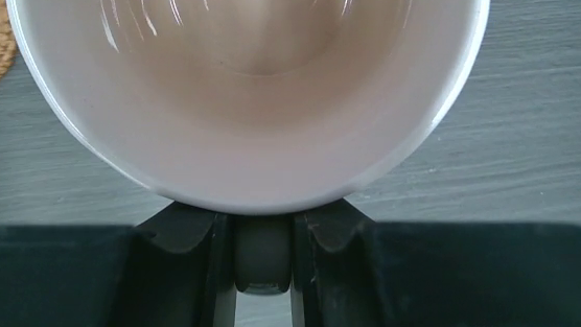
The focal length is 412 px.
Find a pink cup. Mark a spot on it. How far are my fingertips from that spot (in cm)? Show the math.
Where the fingertips would meet: at (262, 157), depth ≈ 14.9 cm
Pink cup: at (243, 20), depth ≈ 13.0 cm
Forward = object depth − fingertip depth = 13.0 − 14.9 = -1.9 cm
Right of the fingertips ≈ -0.6 cm
Down from the fingertips ≈ -4.6 cm
Total distance = √(forward² + right² + down²) = √((-1.9)² + (-0.6)² + (-4.6)²) = 5.0 cm
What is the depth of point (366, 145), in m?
0.094
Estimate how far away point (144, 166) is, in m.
0.088
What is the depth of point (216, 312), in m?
0.070
